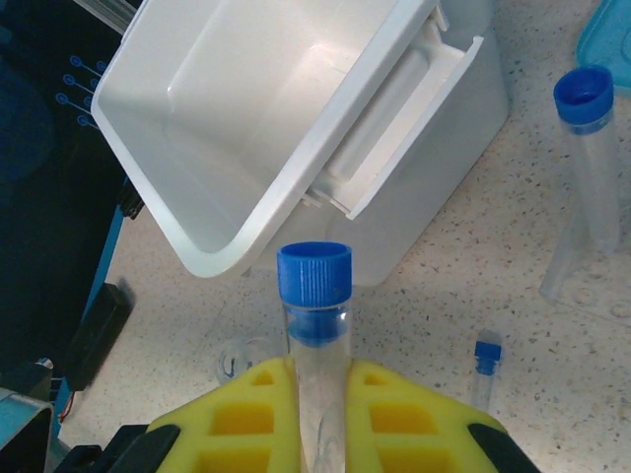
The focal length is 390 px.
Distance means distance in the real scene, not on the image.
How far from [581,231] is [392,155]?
16.2cm

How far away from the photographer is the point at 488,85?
9.78 inches

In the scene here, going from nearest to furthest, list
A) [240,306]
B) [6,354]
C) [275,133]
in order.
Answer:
[240,306] → [275,133] → [6,354]

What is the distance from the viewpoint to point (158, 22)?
14.80 inches

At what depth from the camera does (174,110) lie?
41.9cm

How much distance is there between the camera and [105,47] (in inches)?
27.11

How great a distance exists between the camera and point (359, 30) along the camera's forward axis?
0.370 meters

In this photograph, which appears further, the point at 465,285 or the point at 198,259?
the point at 465,285

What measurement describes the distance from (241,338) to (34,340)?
0.425m

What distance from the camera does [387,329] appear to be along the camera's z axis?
30.8 cm

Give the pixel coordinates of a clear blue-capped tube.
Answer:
[314, 281]

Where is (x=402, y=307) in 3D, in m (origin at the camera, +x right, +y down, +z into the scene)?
(0.068, 0.053, 0.306)

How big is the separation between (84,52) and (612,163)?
786 millimetres

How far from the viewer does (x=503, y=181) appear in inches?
11.35

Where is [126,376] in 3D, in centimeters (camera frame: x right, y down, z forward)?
(-25.2, 18.1, 50.8)

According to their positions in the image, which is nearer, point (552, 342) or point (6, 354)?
point (552, 342)

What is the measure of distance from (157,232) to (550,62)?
516mm

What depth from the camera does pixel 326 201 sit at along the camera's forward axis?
0.197 meters
